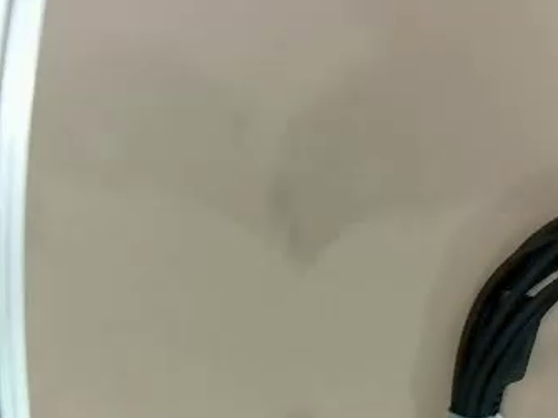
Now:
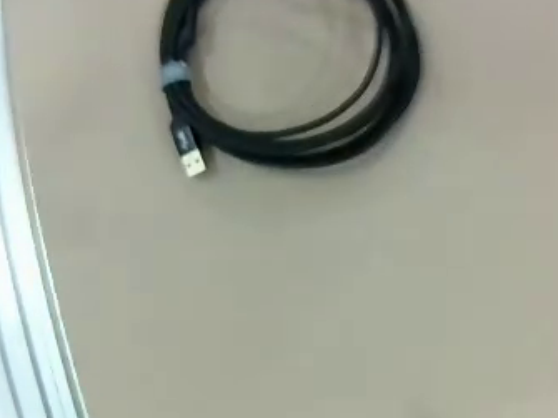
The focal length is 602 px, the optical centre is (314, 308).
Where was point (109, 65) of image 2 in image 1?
out of view
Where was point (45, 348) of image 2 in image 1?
[9, 201]
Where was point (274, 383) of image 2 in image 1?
[308, 381]
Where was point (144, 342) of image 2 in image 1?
[137, 260]
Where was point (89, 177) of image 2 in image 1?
out of view
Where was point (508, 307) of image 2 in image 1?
out of view
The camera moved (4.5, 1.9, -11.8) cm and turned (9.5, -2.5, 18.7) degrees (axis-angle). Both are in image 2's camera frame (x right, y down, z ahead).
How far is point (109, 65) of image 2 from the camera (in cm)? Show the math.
Same point in image 1: out of view, so can't triangulate
Estimated depth ≈ 33.9 cm
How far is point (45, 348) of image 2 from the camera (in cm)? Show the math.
Same point in image 1: (9, 201)
Lens distortion: too large to triangulate
Estimated depth ≈ 49.2 cm
